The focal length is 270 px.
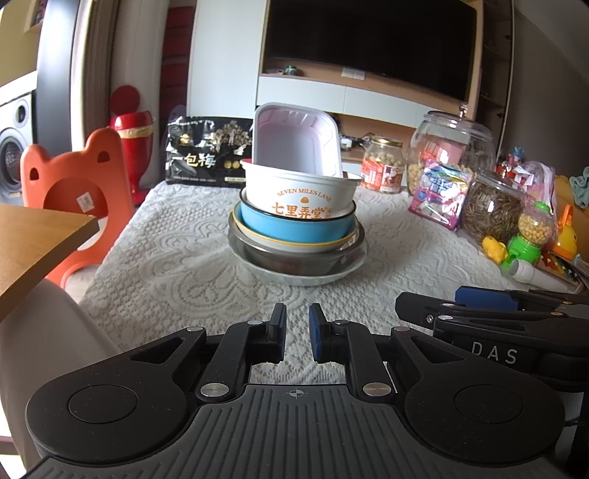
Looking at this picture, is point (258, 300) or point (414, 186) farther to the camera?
point (414, 186)

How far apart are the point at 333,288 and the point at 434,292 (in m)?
0.15

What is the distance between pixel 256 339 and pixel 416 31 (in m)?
2.36

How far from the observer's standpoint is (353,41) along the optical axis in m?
1.53

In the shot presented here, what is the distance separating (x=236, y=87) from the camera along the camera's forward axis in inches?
60.14

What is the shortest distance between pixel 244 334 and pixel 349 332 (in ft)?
0.12

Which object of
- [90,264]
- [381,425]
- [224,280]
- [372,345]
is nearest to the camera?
[381,425]

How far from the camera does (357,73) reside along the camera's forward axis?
1.72 m

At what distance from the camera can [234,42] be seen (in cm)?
137.1

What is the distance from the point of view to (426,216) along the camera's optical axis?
0.58 meters

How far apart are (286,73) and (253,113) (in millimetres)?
374

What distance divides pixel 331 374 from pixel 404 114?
78.98 inches

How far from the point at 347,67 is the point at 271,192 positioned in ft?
6.10

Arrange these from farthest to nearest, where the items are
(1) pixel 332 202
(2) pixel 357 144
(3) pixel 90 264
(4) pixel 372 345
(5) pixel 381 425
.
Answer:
(2) pixel 357 144
(3) pixel 90 264
(1) pixel 332 202
(4) pixel 372 345
(5) pixel 381 425

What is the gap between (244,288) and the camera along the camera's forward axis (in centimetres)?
32.1

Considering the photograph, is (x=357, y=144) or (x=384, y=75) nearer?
(x=384, y=75)

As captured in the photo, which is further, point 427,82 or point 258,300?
point 427,82

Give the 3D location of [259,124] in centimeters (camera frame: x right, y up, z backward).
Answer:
(-4.7, 15.6, -33.8)

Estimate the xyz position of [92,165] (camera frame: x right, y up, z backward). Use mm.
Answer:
(-490, 186, -514)

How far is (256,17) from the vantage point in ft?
4.26

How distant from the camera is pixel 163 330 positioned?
0.24 metres

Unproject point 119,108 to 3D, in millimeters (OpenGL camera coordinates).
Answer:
(-1026, 782, -1224)

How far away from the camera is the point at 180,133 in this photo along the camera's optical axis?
567 mm
